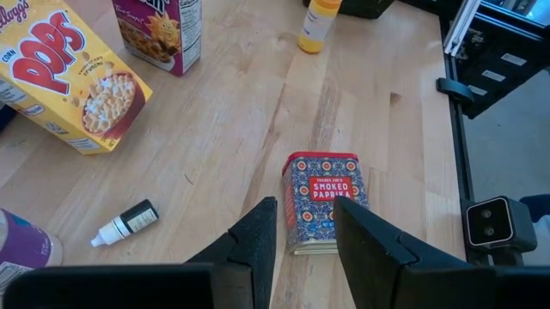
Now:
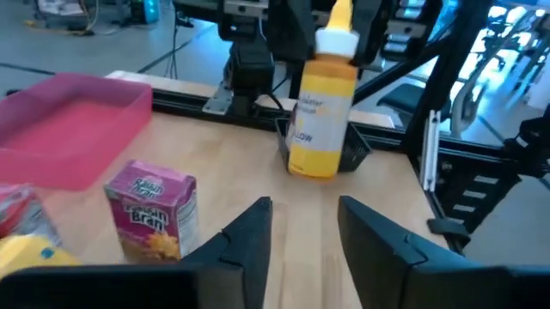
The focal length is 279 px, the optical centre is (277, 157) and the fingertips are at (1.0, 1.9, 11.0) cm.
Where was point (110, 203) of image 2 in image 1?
out of view
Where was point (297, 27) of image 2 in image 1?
out of view
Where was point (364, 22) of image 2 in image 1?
out of view
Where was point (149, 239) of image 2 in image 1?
[150, 23]
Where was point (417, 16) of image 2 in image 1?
out of view
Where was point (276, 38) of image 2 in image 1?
out of view
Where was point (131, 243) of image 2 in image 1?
[131, 26]
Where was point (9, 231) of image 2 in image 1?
out of view
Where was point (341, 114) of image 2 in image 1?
out of view
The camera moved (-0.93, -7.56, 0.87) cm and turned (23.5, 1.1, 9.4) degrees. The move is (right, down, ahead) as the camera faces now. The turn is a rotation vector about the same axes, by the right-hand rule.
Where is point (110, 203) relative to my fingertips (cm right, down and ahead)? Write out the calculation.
Match in image 1: out of view, so can't triangulate
Estimated depth: about 26.0 cm
Right of the camera: about -15.7 cm
Down from the camera: about 4.4 cm
From the fingertips = (right, down, depth) - fingertips = (-15.7, 4.4, 26.0) - (1.0, 1.9, 11.0) = (-16.7, 2.5, 15.0) cm
Would closing now pinch that exact spot? no
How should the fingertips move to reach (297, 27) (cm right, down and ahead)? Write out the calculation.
Match in image 1: out of view, so can't triangulate
Estimated depth: about 19.1 cm
Right of the camera = (x - centre x) * depth / focal length = (297 - 277) * 19.1 / 279 = 1.4 cm
Down from the camera = (y - centre y) * depth / focal length = (27 - 157) * 19.1 / 279 = -8.9 cm
From the fingertips = (right, down, depth) - fingertips = (1.4, -8.9, 19.1) - (1.0, 1.9, 11.0) = (0.4, -10.8, 8.1) cm
Would closing now pinch that exact spot? no
